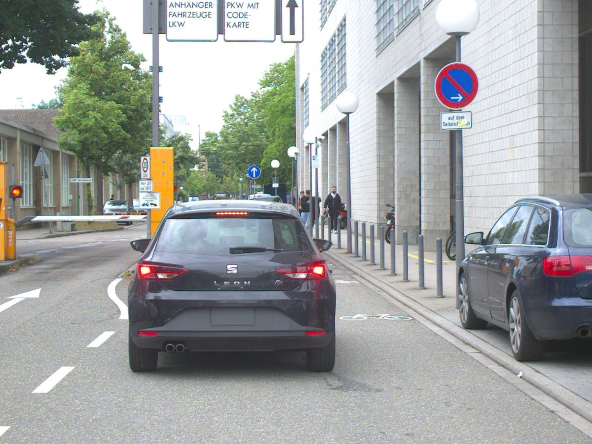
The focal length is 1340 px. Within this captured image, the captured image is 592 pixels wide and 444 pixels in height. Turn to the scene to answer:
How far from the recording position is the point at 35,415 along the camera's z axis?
30.4ft

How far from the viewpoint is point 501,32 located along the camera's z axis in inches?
963

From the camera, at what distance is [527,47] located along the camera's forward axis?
22296 mm

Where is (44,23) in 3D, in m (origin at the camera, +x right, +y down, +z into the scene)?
(-7.59, -5.96, 40.37)

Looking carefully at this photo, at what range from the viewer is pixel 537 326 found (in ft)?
37.5

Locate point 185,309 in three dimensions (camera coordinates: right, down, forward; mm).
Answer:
(-853, 672, 10336)

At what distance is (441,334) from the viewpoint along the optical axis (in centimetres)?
1495

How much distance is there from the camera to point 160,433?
8.60 metres

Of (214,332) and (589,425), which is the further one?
(214,332)

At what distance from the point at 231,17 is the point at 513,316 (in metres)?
15.5

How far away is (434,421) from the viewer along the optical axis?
912cm

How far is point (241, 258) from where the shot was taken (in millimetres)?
10522

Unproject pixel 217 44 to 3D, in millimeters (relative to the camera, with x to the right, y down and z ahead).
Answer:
(-1548, -3484, 26410)

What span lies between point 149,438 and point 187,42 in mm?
18765

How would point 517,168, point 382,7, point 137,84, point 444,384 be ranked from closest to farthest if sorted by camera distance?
point 444,384 < point 517,168 < point 382,7 < point 137,84

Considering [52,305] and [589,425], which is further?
[52,305]

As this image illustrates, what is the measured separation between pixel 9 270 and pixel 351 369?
48.9 ft

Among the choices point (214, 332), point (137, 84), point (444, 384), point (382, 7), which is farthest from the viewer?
point (137, 84)

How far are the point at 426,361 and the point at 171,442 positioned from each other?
14.8 feet

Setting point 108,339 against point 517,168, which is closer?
point 108,339

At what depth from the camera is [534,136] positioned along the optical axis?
21.8 m

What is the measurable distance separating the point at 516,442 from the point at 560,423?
3.19 ft

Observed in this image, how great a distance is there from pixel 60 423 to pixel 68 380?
2.01 m
